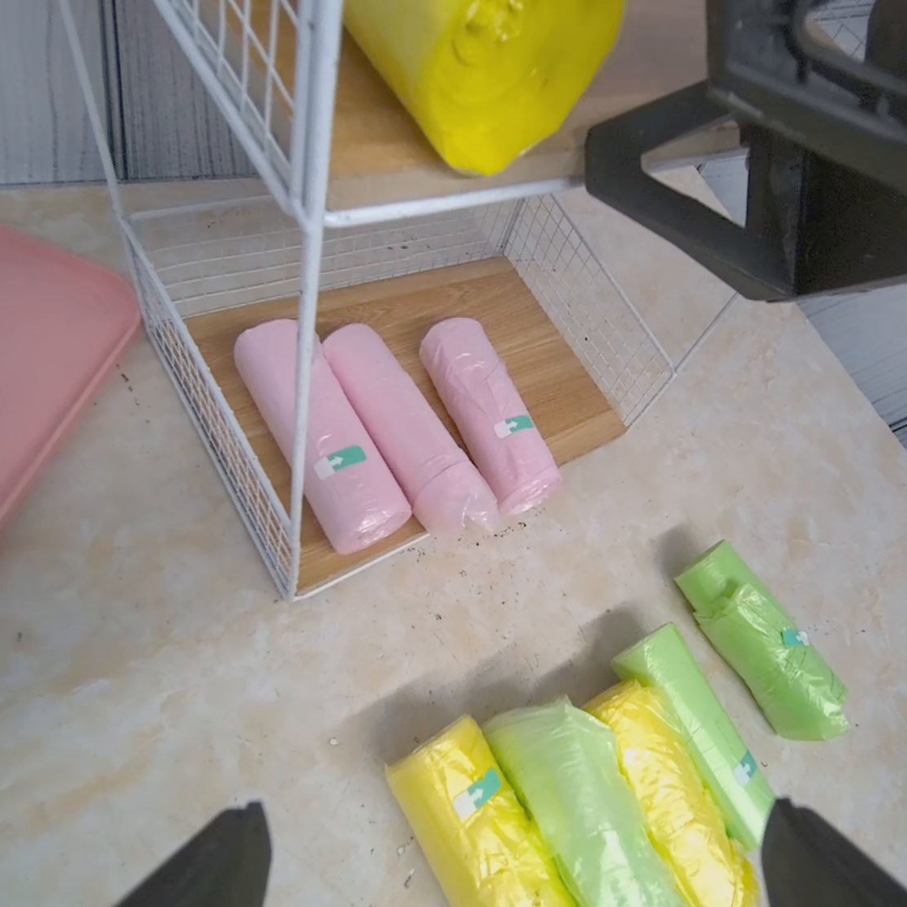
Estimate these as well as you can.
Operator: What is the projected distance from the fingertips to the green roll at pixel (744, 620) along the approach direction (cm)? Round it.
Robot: 24 centimetres.
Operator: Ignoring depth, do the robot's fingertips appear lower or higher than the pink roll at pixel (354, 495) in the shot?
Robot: The robot's fingertips are lower in the shot.
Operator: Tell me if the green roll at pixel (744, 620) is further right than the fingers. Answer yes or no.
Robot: Yes.
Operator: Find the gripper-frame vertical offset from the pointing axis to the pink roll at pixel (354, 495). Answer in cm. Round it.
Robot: Go 4 centimetres down.
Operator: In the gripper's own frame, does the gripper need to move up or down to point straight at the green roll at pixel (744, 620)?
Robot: Shift down.
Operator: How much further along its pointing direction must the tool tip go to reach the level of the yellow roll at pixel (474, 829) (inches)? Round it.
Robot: 4 inches.
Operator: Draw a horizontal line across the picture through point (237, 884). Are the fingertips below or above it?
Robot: The fingertips appear above point (237, 884) in the picture.
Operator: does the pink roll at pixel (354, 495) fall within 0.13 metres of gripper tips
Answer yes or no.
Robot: No.
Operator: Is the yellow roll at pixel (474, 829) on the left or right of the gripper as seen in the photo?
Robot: Left.
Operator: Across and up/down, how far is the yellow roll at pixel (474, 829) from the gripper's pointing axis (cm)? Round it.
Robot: Left 1 centimetre, down 15 centimetres.
